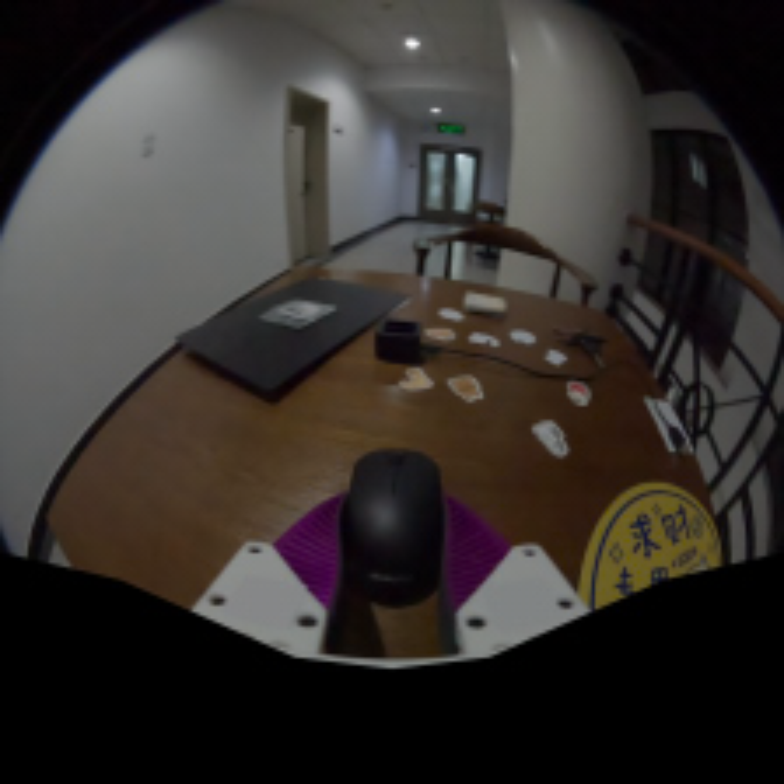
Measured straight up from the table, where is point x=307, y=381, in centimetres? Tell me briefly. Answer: It's 0.0cm up.
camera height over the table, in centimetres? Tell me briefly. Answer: It's 19.2cm up.
